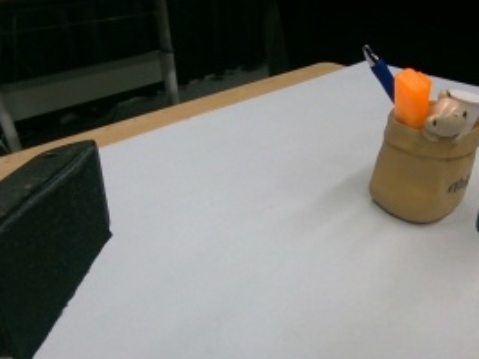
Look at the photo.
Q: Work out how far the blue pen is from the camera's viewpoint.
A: Around 31.0cm
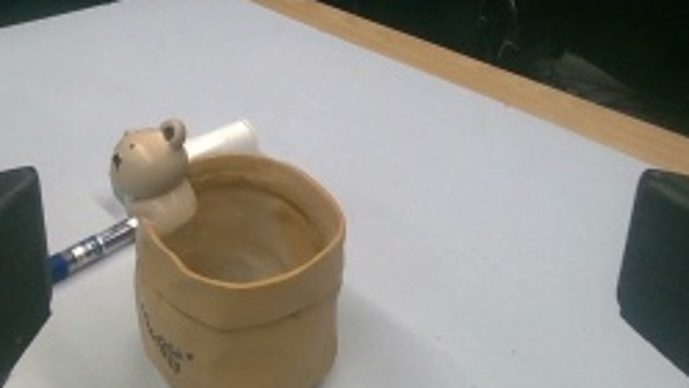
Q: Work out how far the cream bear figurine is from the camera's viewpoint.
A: Around 20.0cm
